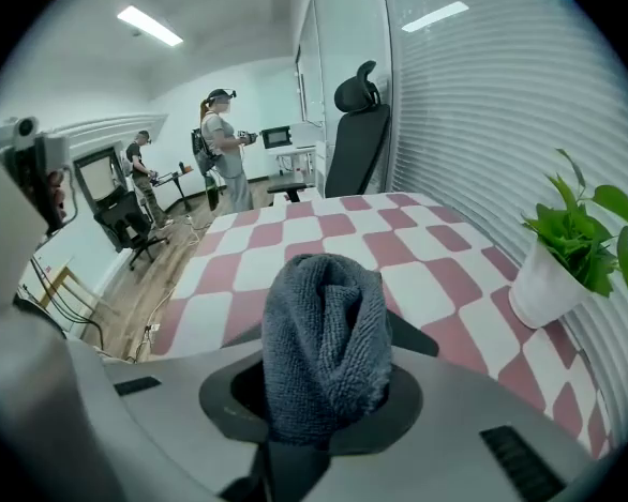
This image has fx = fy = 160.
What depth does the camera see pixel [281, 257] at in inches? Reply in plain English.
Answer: Relative to the camera, pixel [281, 257] sits at a depth of 9.8 inches.
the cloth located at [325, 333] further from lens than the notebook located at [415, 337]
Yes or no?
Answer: No
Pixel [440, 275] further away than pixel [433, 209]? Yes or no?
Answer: No
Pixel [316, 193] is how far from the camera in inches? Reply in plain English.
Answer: From the lens, pixel [316, 193] is about 52.1 inches away.
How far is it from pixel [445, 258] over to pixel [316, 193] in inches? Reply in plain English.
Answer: Straight-line distance, pixel [445, 258] to pixel [316, 193]: 48.3 inches.
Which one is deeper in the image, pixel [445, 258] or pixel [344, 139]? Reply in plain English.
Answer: Ranking pixel [344, 139] and pixel [445, 258] by depth, the farther comes out as pixel [344, 139].
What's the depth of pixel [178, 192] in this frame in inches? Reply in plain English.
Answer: The photo places pixel [178, 192] at a depth of 121.5 inches.
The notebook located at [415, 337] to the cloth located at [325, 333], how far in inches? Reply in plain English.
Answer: Between the notebook located at [415, 337] and the cloth located at [325, 333], the distance is 4.6 inches.
